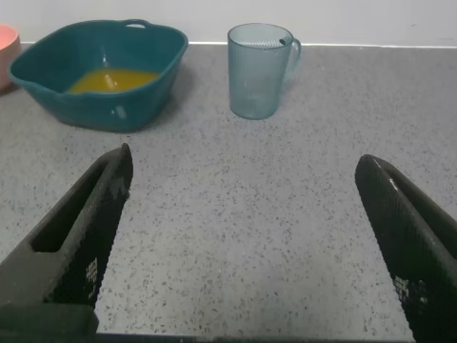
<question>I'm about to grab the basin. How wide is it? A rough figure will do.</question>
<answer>21 centimetres</answer>
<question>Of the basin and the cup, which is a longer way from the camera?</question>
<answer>the basin</answer>
